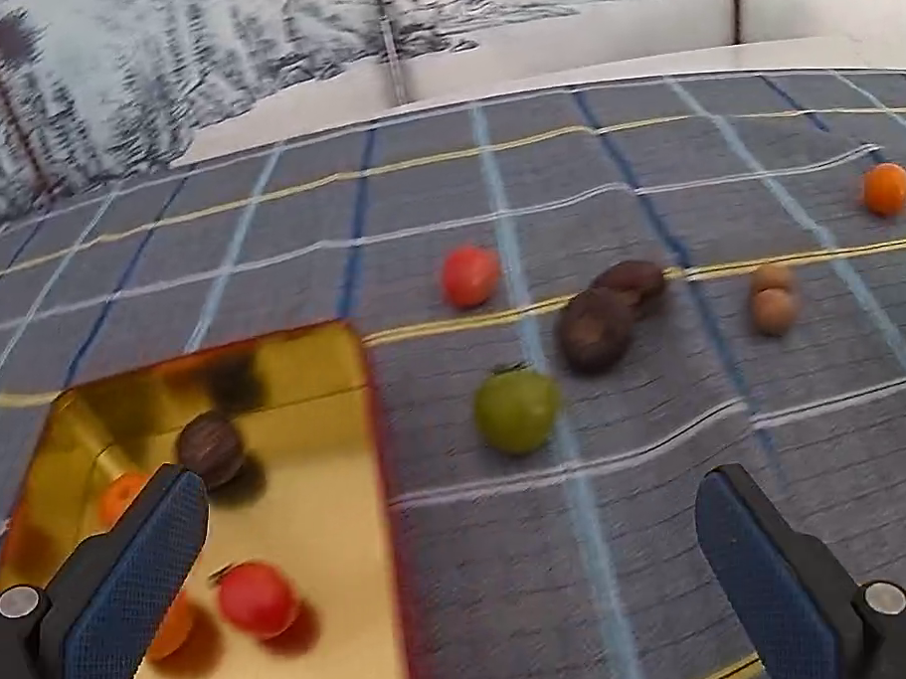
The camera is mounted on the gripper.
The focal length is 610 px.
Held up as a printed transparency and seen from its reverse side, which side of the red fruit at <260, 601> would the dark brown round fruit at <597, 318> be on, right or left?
left
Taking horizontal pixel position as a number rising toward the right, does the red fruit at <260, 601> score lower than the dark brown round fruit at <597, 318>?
yes
